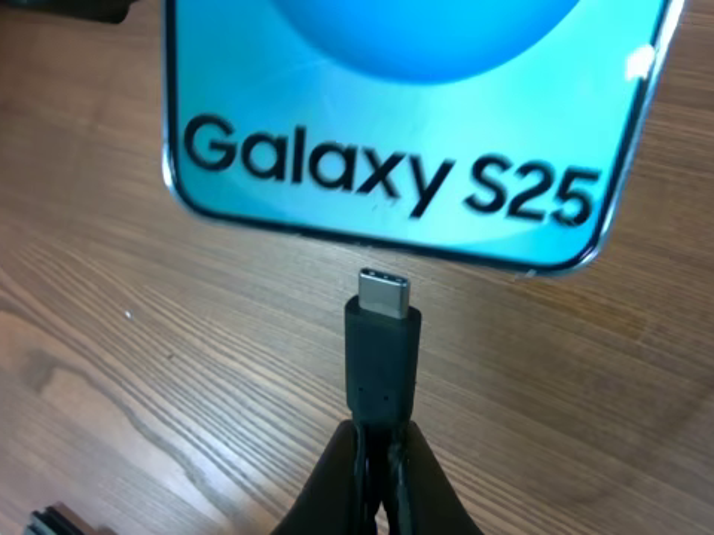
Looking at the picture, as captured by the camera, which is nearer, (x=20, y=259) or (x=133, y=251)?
(x=133, y=251)

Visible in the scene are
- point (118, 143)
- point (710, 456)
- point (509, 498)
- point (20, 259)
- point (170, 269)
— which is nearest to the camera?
point (710, 456)

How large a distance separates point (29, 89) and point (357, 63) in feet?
2.194

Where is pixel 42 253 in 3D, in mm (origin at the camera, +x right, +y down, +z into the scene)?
(-337, -15, 530)

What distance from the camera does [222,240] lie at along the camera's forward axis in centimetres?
44.1

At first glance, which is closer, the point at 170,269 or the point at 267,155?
the point at 267,155

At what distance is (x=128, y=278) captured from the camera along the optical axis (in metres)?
0.477

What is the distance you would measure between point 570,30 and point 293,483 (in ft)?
1.266

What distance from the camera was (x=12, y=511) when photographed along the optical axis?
0.495m

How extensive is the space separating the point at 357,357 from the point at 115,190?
493 mm

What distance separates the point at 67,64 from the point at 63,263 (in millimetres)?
233

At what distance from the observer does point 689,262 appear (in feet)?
0.974

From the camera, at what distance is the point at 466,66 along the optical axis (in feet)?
0.205

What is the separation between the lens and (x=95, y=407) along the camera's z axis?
18.55 inches

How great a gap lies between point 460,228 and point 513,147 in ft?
0.044

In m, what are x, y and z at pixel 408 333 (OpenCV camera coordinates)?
(0.009, 0.011, 0.082)

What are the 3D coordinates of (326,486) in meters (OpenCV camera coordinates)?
(-0.004, 0.030, 0.066)

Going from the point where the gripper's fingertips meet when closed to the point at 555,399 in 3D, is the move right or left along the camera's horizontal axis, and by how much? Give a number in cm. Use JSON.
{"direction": "right", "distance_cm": 12.9}

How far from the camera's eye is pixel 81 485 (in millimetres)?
465

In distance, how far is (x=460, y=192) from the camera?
0.223 ft

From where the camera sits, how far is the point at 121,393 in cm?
46.2

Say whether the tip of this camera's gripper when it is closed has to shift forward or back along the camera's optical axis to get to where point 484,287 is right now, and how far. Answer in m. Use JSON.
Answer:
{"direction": "forward", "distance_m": 0.250}

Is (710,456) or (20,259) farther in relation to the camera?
(20,259)

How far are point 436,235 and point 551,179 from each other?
0.018m

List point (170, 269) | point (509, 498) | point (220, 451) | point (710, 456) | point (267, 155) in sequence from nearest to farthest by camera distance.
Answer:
1. point (267, 155)
2. point (710, 456)
3. point (509, 498)
4. point (220, 451)
5. point (170, 269)

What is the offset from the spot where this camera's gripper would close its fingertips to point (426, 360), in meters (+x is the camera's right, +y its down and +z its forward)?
(0.047, 0.034, 0.259)

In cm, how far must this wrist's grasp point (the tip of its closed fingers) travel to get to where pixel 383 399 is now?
1.4
